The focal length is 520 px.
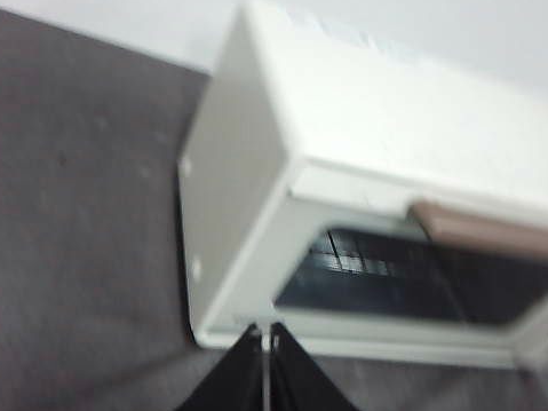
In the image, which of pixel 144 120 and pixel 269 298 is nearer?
pixel 269 298

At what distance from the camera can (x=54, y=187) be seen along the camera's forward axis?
0.462 m

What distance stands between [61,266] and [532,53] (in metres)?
0.736

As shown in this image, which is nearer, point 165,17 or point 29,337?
point 29,337

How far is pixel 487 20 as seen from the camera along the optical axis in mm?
744

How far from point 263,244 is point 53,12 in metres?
0.532

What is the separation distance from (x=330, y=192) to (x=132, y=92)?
0.425 m

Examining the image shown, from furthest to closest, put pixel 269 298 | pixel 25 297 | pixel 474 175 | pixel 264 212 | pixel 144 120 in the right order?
pixel 144 120 → pixel 25 297 → pixel 269 298 → pixel 474 175 → pixel 264 212

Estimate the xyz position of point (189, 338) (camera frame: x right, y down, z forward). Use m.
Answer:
(-0.065, 0.103, 0.399)

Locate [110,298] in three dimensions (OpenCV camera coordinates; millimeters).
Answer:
(-126, 72, 398)

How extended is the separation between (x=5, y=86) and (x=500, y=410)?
0.578 meters

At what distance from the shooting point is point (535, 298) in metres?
0.427

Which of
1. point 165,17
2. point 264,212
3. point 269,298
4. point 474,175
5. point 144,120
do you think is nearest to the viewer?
point 264,212

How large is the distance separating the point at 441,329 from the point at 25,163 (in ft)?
1.274

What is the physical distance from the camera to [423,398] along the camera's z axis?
1.465 ft

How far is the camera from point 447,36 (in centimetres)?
75.3

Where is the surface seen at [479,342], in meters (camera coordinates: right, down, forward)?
(0.176, 0.118, 0.447)

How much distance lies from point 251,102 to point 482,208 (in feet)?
0.513

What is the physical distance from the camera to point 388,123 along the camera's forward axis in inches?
12.64

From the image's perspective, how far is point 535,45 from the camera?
789 mm

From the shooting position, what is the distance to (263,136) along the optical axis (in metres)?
0.300

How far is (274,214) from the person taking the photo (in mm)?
288

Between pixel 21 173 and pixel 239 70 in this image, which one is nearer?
pixel 239 70
